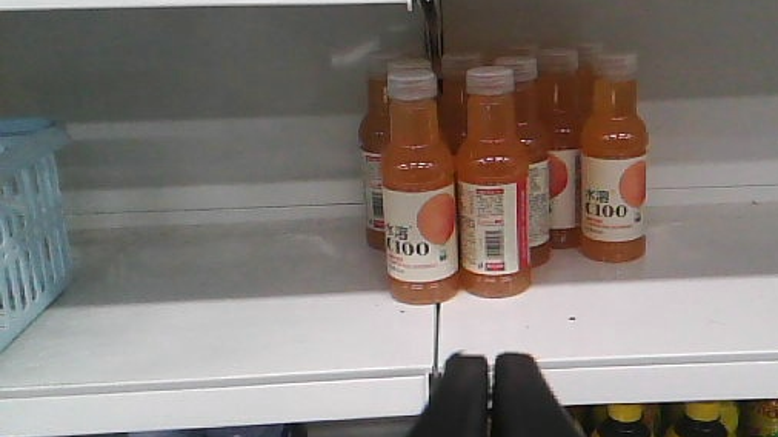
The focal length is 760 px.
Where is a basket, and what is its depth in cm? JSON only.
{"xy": [36, 251], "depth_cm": 64.1}
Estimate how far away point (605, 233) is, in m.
0.727
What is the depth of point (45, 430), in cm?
54.7
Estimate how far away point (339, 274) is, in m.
0.727
